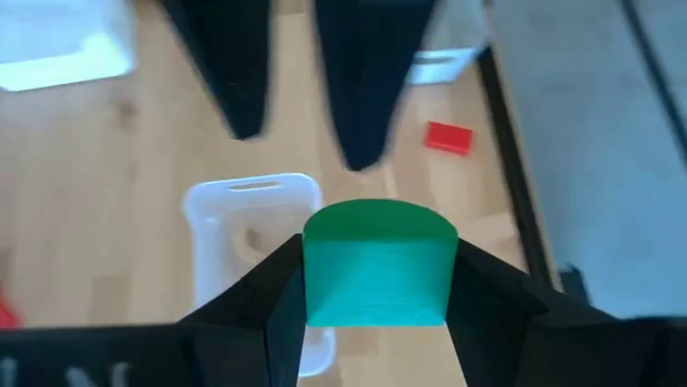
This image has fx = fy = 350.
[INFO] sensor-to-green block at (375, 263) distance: 9.1 cm
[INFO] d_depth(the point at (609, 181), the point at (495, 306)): 124.1 cm
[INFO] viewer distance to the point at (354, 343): 40.3 cm
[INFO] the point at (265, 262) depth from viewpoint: 8.2 cm
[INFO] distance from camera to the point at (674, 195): 131.1 cm
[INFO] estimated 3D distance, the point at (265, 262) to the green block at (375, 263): 2.8 cm
